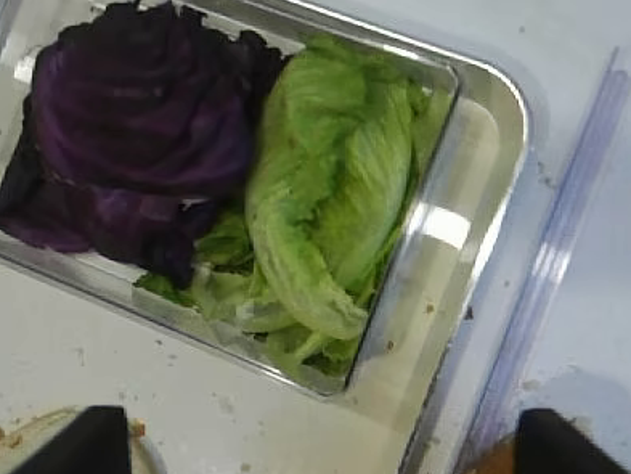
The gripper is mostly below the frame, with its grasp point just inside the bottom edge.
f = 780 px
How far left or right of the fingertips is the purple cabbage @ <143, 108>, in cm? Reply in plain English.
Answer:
With respect to the gripper tips, the lateral displacement of the purple cabbage @ <143, 108> is 6.8 cm left.
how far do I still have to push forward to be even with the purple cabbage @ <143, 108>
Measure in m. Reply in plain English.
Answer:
Counting only the direction the gripper points, the purple cabbage @ <143, 108> is ahead of the jaw tips by 0.203 m.
